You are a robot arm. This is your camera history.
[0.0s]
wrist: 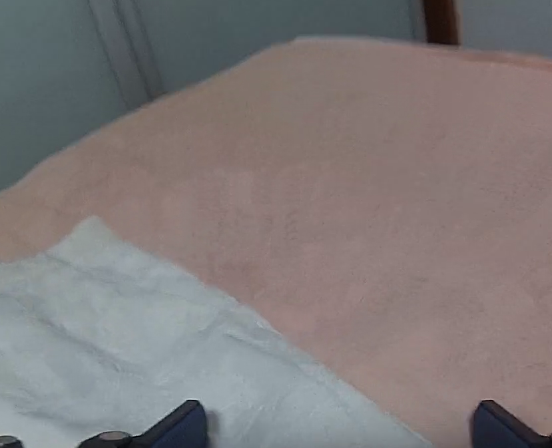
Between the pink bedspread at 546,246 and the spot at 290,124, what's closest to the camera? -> the pink bedspread at 546,246
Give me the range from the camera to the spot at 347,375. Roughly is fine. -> 0.17 m
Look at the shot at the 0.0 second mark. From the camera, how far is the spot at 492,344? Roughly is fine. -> 0.16 m
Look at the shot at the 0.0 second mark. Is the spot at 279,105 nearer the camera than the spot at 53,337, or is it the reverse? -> the spot at 53,337
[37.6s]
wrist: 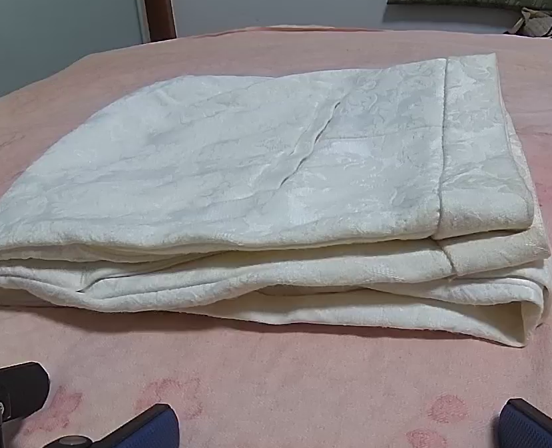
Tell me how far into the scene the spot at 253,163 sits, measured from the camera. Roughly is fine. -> 0.24 m
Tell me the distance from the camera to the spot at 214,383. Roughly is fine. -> 0.16 m
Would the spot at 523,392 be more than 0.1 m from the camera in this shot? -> yes
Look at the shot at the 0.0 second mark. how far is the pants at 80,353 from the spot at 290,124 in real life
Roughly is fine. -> 0.22 m
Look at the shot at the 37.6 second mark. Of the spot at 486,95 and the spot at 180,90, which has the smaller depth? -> the spot at 486,95
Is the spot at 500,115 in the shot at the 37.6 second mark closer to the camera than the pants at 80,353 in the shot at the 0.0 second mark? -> no
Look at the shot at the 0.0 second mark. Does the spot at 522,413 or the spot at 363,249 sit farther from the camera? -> the spot at 363,249
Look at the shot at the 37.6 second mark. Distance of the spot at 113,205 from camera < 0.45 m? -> yes
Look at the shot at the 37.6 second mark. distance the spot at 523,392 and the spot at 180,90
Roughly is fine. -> 0.29 m
